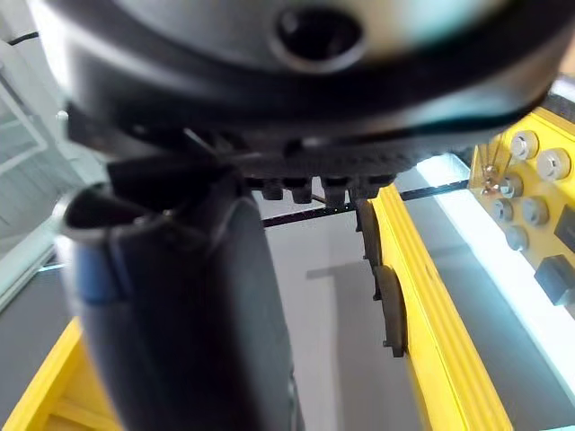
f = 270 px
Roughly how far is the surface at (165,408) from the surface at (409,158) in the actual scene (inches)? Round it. approximately 3 in
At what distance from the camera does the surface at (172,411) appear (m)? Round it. approximately 0.05 m
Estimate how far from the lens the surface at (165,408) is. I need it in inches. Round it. approximately 2 in
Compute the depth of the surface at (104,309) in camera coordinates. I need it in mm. approximately 41 mm
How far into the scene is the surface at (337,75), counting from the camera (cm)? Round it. approximately 5 cm
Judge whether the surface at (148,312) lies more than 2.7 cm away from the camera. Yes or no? yes
